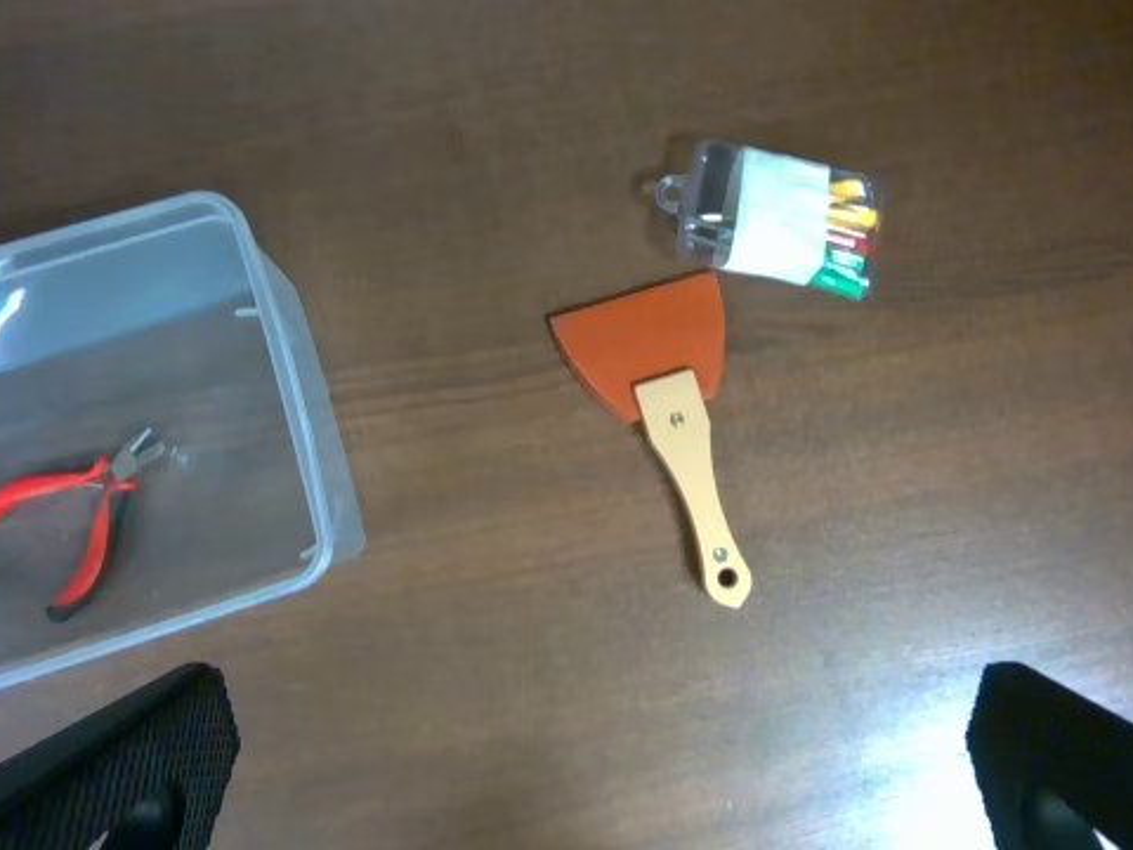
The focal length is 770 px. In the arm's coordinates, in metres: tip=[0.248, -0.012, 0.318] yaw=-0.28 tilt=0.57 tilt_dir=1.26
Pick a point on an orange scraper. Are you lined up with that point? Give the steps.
Orange scraper: at (640, 341)
Spot straight below the gripper: (581, 573)
Gap right in the image ≈ 0.033 m
Gap up in the image ≈ 0.129 m
Image right, in the arm's axes = (cos(yaw), sin(yaw)) = (cos(-0.28), sin(-0.28)) = (0.961, -0.276)
Image up, in the arm's axes = (-sin(yaw), cos(yaw)) = (0.276, 0.961)
Move = gap right * image right + gap up * image up = 0.033 * (0.961, -0.276) + 0.129 * (0.276, 0.961) = (0.067, 0.115) m
Target = tip + move = (0.248, -0.012) + (0.067, 0.115) = (0.315, 0.103) m
Length of the move = sqrt(0.067^2 + 0.115^2) = 0.133 m
Lined up (within 0.02 m)? 0.133 >= 0.02, so no
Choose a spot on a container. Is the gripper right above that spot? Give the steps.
Container: at (112, 329)
Spot straight below the gripper: (581, 573)
Gap right in the image ≈ -0.266 m
Gap up in the image ≈ 0.134 m
Image right, in the arm's axes = (cos(yaw), sin(yaw)) = (cos(-0.28), sin(-0.28)) = (0.961, -0.276)
Image up, in the arm's axes = (-sin(yaw), cos(yaw)) = (0.276, 0.961)
Move = gap right * image right + gap up * image up = -0.266 * (0.961, -0.276) + 0.134 * (0.276, 0.961) = (-0.219, 0.202) m
Target = tip + move = (0.248, -0.012) + (-0.219, 0.202) = (0.029, 0.190) m
Length of the move = sqrt((-0.219)^2 + 0.202^2) = 0.298 m
Lined up (within 0.02 m)? 0.298 >= 0.02, so no
